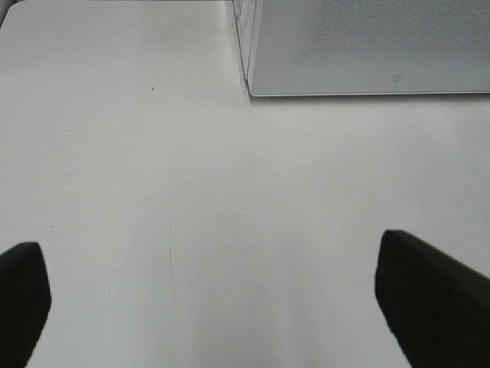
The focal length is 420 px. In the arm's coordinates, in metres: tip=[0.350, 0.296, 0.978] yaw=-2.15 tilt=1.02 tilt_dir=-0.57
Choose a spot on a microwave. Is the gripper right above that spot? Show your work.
Microwave: at (304, 47)
Going straight down, the gripper lands: below the picture
Offset right in the picture ≈ 0.106 m
Offset up in the picture ≈ 0.372 m
Picture right, in the arm's axes = (cos(yaw), sin(yaw)) = (cos(-2.15), sin(-2.15)) = (-0.547, -0.837)
Picture up, in the arm's axes = (-sin(yaw), cos(yaw)) = (0.837, -0.547)
Move = offset right × picture right + offset up × picture up = 0.106 × (-0.547, -0.837) + 0.372 × (0.837, -0.547) = (0.253, -0.292) m
New position = tip + move = (0.350, 0.296) + (0.253, -0.292) = (0.603, 0.004) m
Distance to move = √(0.253² + (-0.292)²) = 0.386 m
Lined up (within 0.02 m)? 0.386 ≥ 0.02, so no
